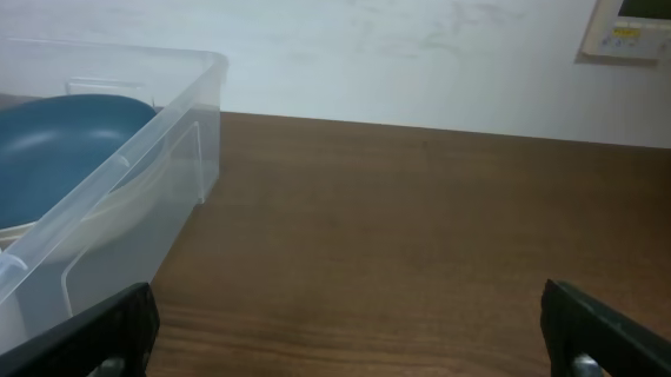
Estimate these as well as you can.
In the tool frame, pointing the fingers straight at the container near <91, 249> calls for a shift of 0.137 m left and 0.057 m down.
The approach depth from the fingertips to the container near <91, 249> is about 0.096 m.
